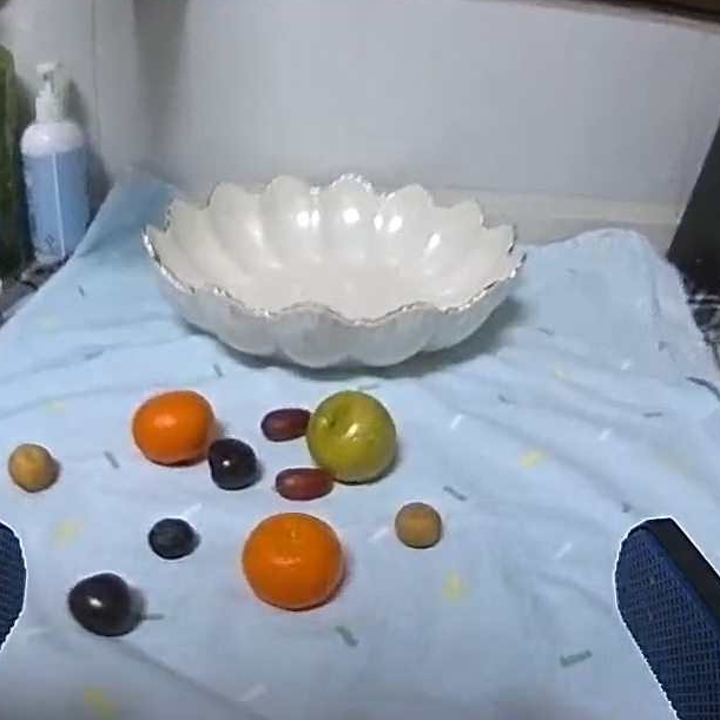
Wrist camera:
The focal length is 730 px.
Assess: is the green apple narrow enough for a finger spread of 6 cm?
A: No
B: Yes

B: Yes

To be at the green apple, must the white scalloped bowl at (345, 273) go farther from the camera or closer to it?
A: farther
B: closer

B: closer

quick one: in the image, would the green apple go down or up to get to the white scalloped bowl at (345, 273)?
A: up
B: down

A: up

